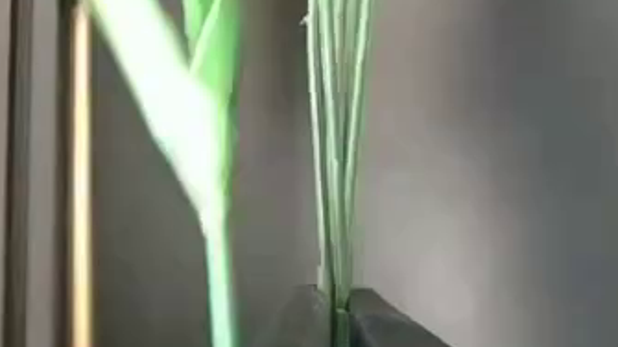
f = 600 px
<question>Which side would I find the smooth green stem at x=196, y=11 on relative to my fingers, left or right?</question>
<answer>left</answer>
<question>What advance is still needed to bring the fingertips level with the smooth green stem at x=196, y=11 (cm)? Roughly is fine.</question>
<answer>9 centimetres</answer>
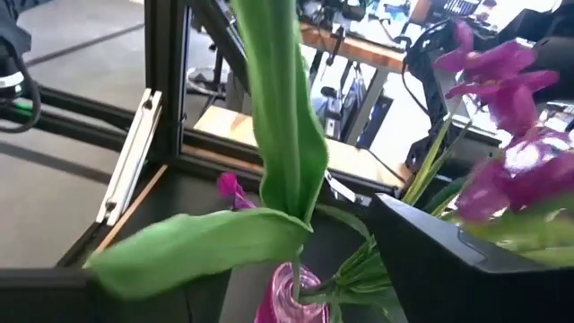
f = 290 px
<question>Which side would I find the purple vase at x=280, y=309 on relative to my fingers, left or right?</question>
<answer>left</answer>
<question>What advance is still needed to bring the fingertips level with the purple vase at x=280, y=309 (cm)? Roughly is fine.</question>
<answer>6 centimetres</answer>
